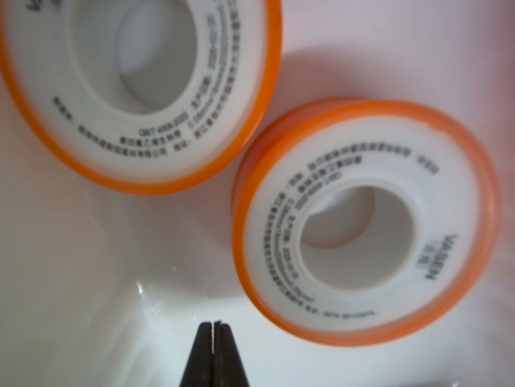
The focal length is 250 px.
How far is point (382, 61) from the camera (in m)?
0.074
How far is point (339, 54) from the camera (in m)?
0.075
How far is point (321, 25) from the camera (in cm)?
7.3
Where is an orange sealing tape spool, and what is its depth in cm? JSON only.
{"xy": [139, 57], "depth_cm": 7.8}
